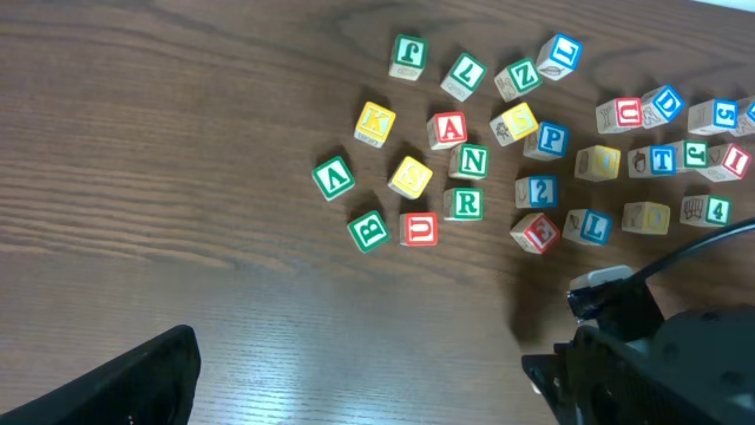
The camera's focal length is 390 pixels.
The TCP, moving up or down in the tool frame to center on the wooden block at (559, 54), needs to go 4.6 cm up.
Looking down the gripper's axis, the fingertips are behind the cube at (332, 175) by 26.0 cm.
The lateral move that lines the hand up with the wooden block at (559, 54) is 18.2 cm to the right.
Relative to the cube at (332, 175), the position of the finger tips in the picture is lower.
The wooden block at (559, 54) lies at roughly 38.7 cm from the camera.
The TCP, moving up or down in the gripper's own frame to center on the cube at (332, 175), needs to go 5.1 cm down.
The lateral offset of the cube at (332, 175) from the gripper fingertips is 4.4 cm to the left.
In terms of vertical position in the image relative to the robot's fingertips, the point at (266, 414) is further down.
